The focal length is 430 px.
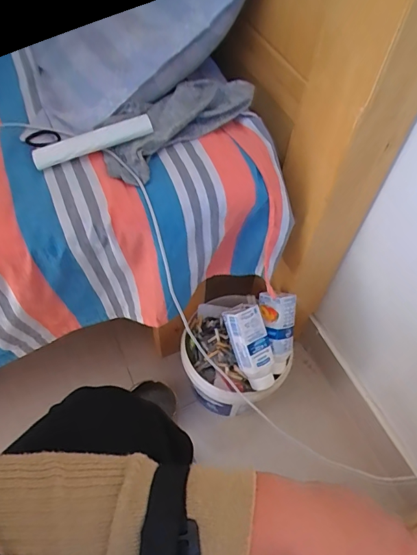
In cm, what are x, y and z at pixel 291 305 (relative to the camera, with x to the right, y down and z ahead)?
(13.6, 4.5, 70.1)

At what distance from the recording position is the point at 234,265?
0.673 metres

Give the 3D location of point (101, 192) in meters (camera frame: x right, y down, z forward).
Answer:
(-0.127, -0.101, 0.508)

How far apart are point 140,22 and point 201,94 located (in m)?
0.115

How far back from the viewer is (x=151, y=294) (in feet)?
1.933

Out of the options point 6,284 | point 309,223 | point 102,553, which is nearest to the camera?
point 102,553

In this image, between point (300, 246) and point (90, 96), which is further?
point (300, 246)

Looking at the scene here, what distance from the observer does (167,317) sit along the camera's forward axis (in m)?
0.621

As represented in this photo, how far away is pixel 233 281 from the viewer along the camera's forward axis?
0.804 metres

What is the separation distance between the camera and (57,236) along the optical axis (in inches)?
19.11

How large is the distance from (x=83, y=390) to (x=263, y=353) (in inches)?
13.53

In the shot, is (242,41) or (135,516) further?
(242,41)

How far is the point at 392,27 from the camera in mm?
367

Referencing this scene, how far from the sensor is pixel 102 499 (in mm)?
270

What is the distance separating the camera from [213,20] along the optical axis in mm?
516

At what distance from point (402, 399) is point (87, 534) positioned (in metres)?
0.581

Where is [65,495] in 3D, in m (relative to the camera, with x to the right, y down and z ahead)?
(-0.090, 0.137, 0.269)

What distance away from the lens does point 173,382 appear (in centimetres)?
92.3

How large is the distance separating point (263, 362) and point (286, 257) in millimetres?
169

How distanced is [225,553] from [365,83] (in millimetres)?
418

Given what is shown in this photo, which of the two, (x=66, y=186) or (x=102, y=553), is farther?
(x=66, y=186)

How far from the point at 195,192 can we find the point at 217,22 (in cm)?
20.3

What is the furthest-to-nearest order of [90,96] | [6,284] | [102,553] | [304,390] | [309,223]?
1. [304,390]
2. [309,223]
3. [90,96]
4. [6,284]
5. [102,553]
